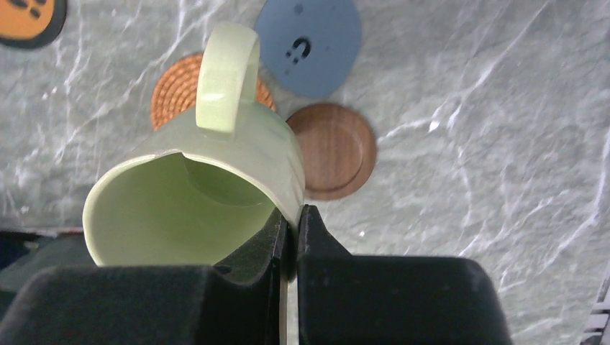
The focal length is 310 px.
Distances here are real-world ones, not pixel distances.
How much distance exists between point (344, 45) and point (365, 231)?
6.88 inches

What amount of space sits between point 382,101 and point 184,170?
0.17m

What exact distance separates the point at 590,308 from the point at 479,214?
19.1 cm

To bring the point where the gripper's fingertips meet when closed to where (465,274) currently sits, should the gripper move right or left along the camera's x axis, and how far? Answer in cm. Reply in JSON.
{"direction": "right", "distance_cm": 2.3}

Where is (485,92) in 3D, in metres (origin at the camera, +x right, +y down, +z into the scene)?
(0.148, -0.066, 0.261)

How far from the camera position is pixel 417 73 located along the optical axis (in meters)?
0.26

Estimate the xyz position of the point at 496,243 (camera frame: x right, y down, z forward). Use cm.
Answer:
(18.9, 7.4, 31.5)

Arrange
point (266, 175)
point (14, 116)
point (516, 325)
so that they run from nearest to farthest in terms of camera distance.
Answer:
point (266, 175)
point (14, 116)
point (516, 325)

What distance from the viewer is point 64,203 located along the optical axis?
0.30m

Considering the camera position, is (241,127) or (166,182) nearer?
(241,127)

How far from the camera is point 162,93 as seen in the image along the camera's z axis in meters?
0.26

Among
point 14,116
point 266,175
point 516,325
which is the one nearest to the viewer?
point 266,175

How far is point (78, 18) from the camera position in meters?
0.24

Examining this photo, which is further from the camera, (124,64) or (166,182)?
(124,64)

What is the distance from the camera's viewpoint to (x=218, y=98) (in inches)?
4.41

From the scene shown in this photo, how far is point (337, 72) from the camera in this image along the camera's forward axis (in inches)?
10.09

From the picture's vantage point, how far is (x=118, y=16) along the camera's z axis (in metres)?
0.24

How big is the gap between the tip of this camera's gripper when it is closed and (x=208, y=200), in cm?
7.0

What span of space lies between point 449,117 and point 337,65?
4.21 inches

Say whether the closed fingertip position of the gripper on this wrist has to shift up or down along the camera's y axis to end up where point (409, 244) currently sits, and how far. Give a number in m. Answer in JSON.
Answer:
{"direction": "down", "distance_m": 0.056}

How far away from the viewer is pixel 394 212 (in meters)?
0.30

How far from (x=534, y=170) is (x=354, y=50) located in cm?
20.1

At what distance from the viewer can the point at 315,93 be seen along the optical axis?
26.2cm

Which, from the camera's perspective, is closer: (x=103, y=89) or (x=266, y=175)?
(x=266, y=175)

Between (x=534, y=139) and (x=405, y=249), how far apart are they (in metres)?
0.16

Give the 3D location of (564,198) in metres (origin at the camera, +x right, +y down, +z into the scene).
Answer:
(0.244, 0.026, 0.297)

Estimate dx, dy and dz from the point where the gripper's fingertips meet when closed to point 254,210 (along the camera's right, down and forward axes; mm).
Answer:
(-29, 6, 46)
